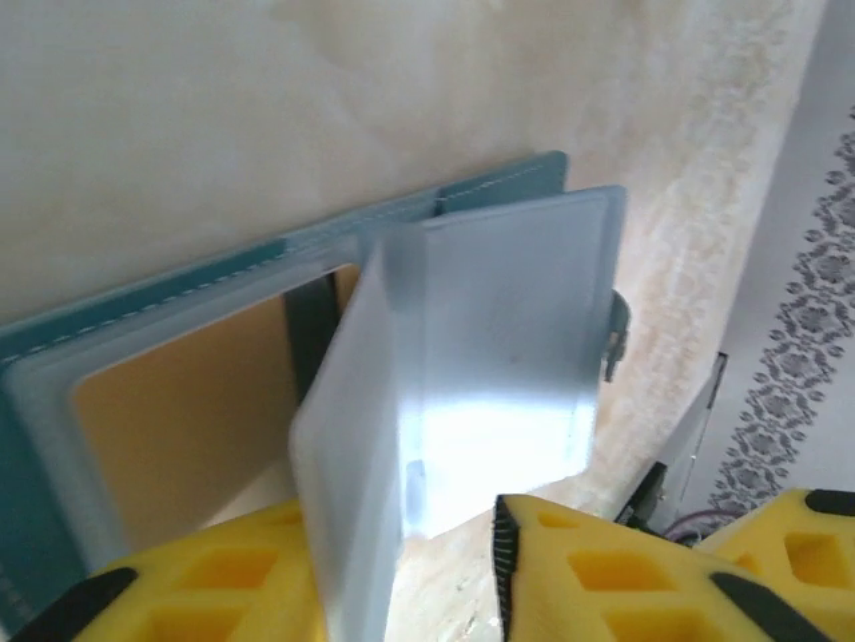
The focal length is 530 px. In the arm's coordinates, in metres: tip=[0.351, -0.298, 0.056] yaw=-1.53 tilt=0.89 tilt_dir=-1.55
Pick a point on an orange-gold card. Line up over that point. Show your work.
Orange-gold card: at (187, 428)
Spot straight below the gripper: (288, 431)
Error right in the image: about -0.023 m
Error up in the image: about 0.018 m
Image right, in the arm's axes = (cos(yaw), sin(yaw)) = (cos(-1.53), sin(-1.53)) = (0.041, -0.999)
Image up, in the arm's axes = (-sin(yaw), cos(yaw)) = (0.999, 0.041)
Move = error right * image right + error up * image up = -0.023 * (0.041, -0.999) + 0.018 * (0.999, 0.041) = (0.017, 0.024) m
New position = tip + move = (0.351, -0.298) + (0.017, 0.024) = (0.368, -0.274) m
Distance to move = sqrt(0.017^2 + 0.024^2) = 0.029 m
Already lined up (within 0.02 m)? 0.029 >= 0.02, so no
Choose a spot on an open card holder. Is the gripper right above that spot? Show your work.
Open card holder: at (162, 288)
Spot straight below the gripper: (288, 431)
Error right in the image: about -0.020 m
Error up in the image: about 0.042 m
Image right, in the arm's axes = (cos(yaw), sin(yaw)) = (cos(-1.53), sin(-1.53)) = (0.041, -0.999)
Image up, in the arm's axes = (-sin(yaw), cos(yaw)) = (0.999, 0.041)
Move = error right * image right + error up * image up = -0.020 * (0.041, -0.999) + 0.042 * (0.999, 0.041) = (0.041, 0.022) m
New position = tip + move = (0.351, -0.298) + (0.041, 0.022) = (0.392, -0.276) m
Distance to move = sqrt(0.041^2 + 0.022^2) = 0.047 m
Lined up (within 0.02 m)? 0.047 >= 0.02, so no
